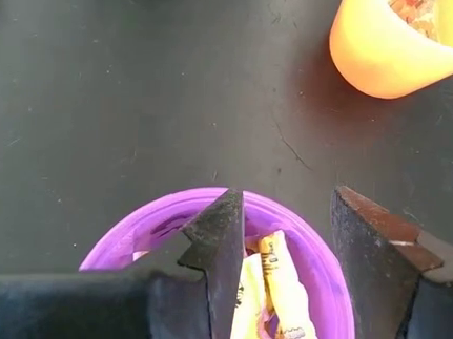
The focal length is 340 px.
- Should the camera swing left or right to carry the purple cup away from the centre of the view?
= right
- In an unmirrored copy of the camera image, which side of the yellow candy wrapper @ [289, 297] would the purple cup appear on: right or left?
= left
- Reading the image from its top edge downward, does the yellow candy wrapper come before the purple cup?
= no
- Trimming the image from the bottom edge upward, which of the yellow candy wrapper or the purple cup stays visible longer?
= the purple cup
